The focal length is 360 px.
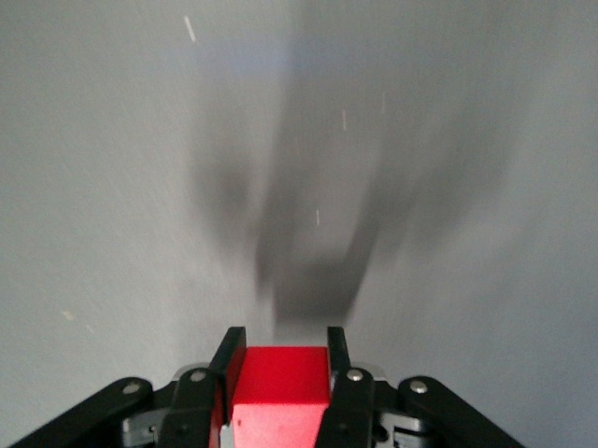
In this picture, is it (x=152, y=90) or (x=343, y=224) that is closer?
(x=152, y=90)

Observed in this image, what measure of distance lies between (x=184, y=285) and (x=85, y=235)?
0.050 meters

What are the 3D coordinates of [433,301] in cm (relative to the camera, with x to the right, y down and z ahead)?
(6.8, 3.9, 18.6)

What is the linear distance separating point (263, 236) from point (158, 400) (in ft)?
0.265

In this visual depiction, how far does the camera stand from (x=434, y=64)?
14.7 centimetres

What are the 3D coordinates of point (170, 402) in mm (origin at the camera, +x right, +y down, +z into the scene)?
(-40, 55, 110)

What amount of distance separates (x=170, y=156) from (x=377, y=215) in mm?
96

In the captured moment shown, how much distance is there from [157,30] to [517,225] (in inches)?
7.10

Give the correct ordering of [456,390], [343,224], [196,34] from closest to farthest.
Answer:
[196,34]
[343,224]
[456,390]

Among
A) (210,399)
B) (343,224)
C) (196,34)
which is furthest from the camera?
(343,224)

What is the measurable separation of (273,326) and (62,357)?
11.3 centimetres

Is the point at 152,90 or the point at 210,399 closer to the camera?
the point at 210,399

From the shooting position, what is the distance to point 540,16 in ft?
0.468

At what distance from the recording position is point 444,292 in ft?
0.605

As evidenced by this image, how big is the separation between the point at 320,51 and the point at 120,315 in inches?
6.13

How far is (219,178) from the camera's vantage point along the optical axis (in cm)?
15.9

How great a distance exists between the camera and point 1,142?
15.0 cm

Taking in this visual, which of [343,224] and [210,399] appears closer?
[210,399]

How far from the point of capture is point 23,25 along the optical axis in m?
0.136

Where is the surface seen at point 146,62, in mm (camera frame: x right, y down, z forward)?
(-62, -65, 142)

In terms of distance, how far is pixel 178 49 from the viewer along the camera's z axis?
14.1 centimetres

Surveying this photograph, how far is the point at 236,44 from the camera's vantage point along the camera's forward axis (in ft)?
0.464

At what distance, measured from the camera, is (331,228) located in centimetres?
17.0
